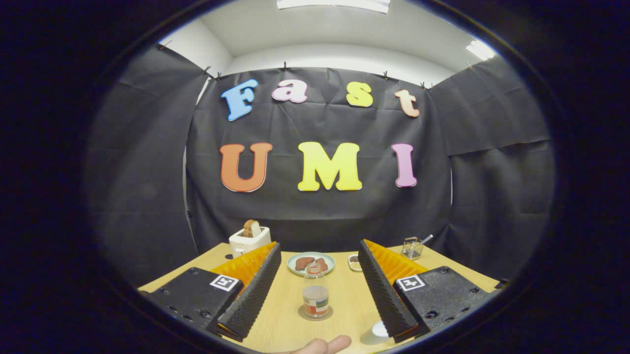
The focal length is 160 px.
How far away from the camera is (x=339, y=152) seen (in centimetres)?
84.7

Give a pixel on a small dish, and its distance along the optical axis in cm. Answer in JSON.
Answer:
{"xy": [353, 264], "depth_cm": 58.1}

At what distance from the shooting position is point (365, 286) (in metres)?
0.41

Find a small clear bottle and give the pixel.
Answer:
[315,292]

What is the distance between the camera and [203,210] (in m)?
0.75

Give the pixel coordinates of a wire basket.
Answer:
(412, 248)

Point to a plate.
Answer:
(310, 263)

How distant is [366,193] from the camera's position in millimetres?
839

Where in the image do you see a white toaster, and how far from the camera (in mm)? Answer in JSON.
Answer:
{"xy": [249, 240], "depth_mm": 505}

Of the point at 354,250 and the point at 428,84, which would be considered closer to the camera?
the point at 354,250

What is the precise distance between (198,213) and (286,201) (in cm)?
56.0

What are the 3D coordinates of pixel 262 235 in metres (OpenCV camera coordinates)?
(-0.232, 0.239, 0.588)

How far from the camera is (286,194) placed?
2.619 ft

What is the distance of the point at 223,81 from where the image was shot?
0.80m

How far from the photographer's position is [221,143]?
0.79m

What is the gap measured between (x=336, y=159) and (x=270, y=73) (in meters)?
0.87

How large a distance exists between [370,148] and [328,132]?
0.26 m

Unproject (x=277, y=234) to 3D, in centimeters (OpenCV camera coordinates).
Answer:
(-21.9, 30.1, 77.6)

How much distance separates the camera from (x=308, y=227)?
79.5 cm

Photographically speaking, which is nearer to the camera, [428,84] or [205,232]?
[205,232]

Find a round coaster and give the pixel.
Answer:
(302, 312)

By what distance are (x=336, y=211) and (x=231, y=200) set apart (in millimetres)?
562
